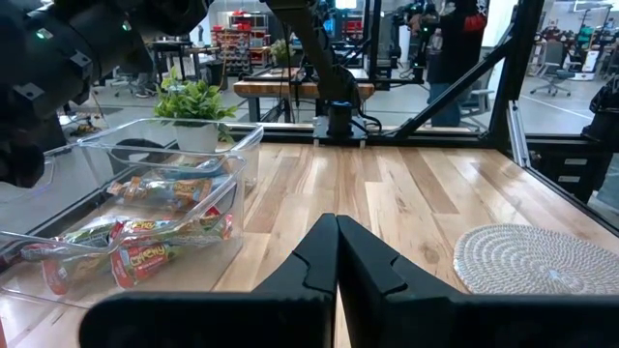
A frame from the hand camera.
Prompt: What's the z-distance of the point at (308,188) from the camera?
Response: approx. 53.3 cm

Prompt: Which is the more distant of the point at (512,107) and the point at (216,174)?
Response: the point at (512,107)

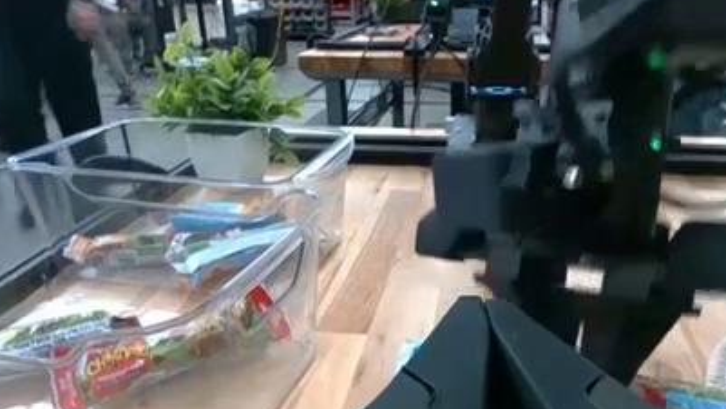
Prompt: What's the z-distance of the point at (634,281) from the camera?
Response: approx. 21.9 cm

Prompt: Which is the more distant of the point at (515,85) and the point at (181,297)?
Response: the point at (515,85)

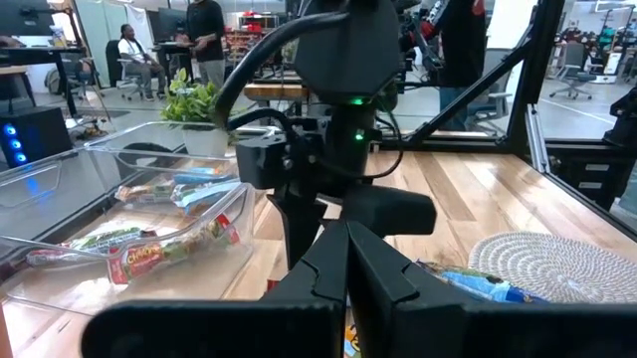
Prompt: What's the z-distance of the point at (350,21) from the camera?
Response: approx. 18.4 cm

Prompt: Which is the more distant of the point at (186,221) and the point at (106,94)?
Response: the point at (106,94)

